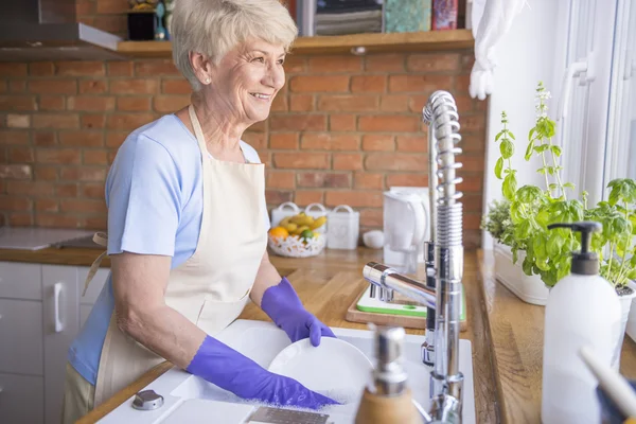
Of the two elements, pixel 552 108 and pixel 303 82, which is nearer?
pixel 552 108

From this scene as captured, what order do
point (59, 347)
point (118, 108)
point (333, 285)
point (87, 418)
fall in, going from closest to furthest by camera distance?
point (87, 418)
point (333, 285)
point (59, 347)
point (118, 108)

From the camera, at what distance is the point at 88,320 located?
1.17 metres

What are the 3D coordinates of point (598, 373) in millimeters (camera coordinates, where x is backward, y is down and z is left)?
(-456, 131, -227)

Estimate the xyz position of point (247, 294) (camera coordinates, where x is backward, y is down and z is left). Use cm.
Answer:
(-126, 18, 16)

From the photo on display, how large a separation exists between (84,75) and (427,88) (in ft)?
5.05

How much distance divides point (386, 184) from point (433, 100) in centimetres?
166

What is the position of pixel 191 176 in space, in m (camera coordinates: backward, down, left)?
(-1.06, -0.07, 0.24)

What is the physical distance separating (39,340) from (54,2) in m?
1.35

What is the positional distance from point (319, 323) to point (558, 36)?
1428 millimetres

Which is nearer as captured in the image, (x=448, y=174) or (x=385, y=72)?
(x=448, y=174)

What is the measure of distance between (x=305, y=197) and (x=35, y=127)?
1.33m

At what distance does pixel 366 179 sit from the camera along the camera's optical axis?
2350mm

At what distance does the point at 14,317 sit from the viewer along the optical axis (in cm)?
210

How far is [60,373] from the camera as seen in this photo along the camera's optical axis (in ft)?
6.78

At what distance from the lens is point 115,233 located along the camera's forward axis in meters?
0.95

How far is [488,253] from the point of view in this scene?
2064 millimetres

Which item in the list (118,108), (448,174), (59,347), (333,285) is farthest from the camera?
(118,108)

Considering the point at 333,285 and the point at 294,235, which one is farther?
the point at 294,235

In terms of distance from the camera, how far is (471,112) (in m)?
2.20

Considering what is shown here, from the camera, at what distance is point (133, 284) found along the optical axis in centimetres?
95

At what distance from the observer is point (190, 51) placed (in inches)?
45.2

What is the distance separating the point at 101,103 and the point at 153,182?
5.90 feet
